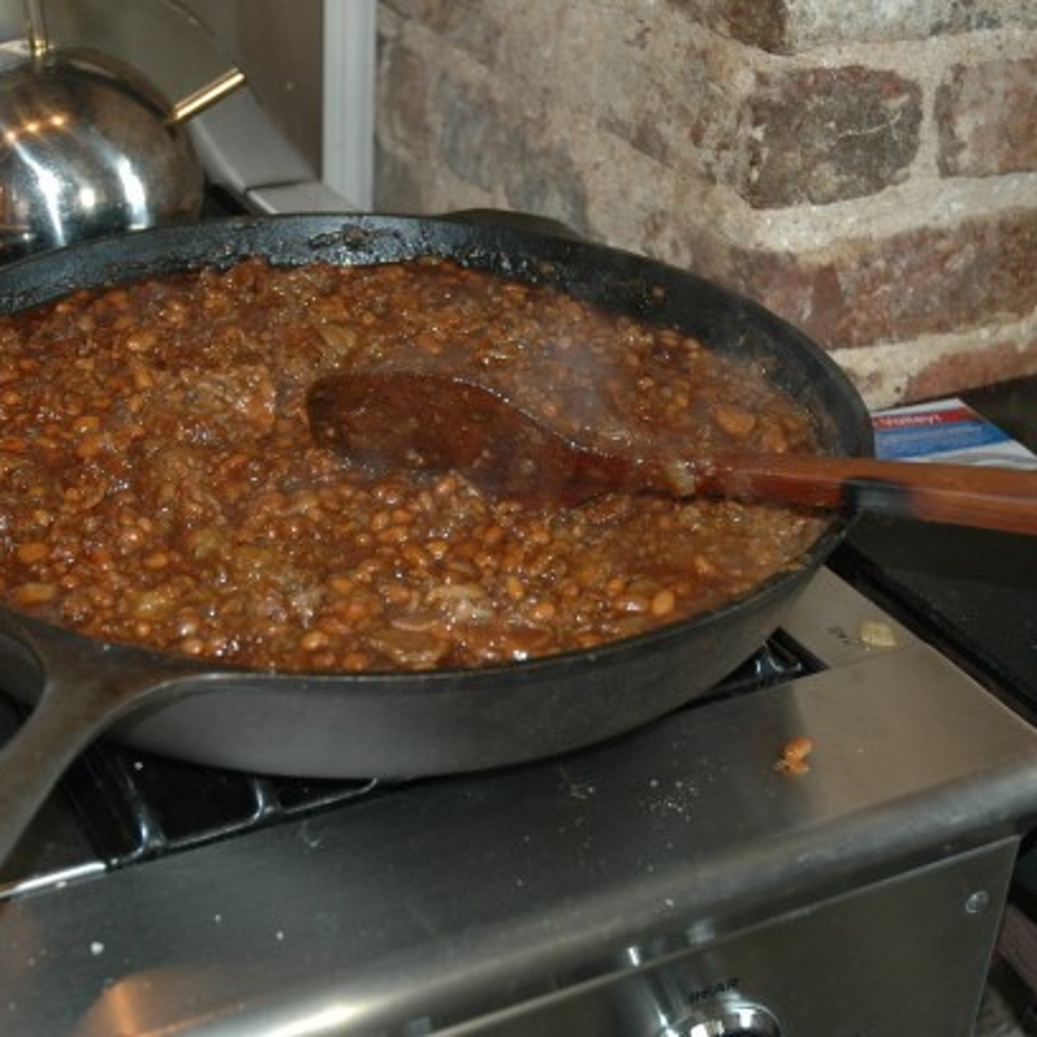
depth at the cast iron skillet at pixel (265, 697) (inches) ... 35
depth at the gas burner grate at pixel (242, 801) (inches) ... 40
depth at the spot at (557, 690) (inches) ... 36
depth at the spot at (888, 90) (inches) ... 50
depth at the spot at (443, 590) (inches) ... 40
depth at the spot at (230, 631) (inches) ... 39
